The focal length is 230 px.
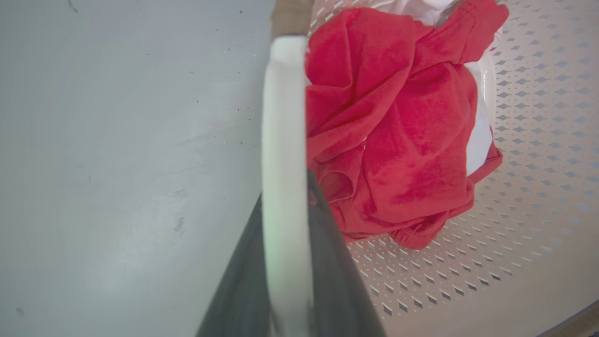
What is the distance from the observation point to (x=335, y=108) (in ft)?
0.616

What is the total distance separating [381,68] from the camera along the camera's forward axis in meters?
0.171

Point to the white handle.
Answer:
(285, 117)

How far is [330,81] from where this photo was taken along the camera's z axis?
191 millimetres
